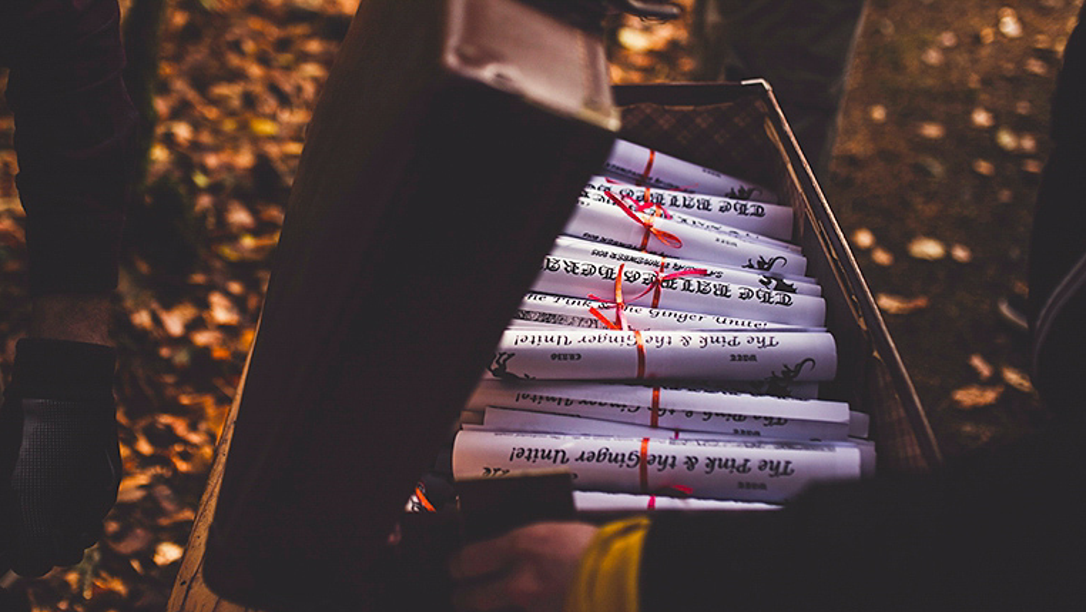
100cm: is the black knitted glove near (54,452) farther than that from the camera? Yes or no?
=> No.
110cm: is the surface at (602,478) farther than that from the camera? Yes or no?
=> No.
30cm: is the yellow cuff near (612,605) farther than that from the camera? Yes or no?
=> Yes.
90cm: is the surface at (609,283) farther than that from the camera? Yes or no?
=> No.
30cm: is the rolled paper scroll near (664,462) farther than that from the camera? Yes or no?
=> Yes.
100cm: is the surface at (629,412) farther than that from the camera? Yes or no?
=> No.
